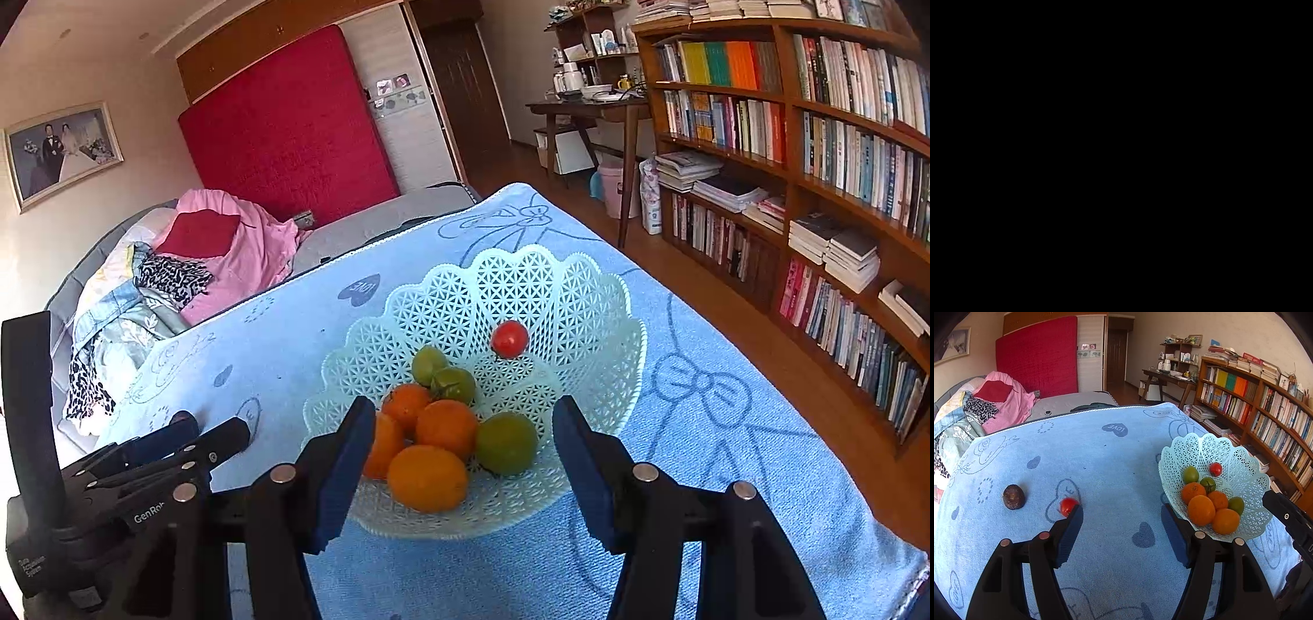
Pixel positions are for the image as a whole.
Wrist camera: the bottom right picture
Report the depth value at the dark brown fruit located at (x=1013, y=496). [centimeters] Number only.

17.9

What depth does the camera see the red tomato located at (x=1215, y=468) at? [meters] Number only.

0.237

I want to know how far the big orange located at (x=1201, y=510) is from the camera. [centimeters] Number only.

15.7

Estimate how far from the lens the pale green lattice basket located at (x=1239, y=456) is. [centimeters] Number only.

22.6

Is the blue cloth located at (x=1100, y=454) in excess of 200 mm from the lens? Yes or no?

Yes.

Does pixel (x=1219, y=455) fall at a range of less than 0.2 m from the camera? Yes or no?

No.

